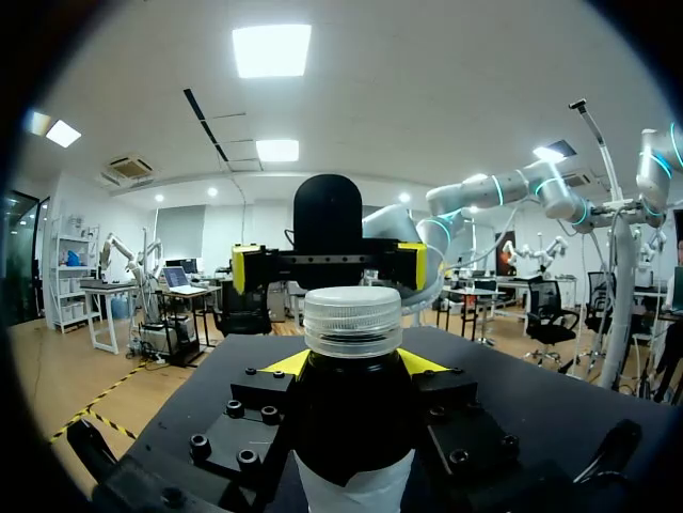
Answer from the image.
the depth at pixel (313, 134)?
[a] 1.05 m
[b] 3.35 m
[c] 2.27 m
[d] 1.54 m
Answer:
c
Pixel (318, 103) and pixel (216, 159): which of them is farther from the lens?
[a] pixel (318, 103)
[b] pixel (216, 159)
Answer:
b
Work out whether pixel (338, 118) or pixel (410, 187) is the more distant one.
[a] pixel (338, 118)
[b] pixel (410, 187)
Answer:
b
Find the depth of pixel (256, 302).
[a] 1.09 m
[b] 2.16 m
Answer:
b
